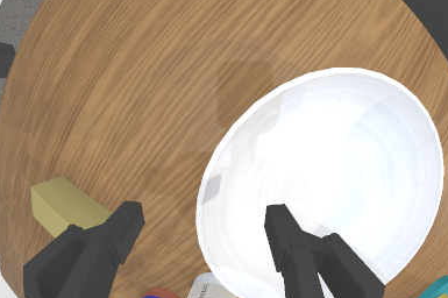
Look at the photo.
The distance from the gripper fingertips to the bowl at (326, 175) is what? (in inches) about 3.8 inches
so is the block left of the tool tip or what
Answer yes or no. yes
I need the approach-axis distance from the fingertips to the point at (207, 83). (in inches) about 2.6 inches
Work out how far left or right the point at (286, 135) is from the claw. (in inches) 2.1 inches right
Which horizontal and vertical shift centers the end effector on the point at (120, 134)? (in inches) 3.1 inches left, 1.0 inches up
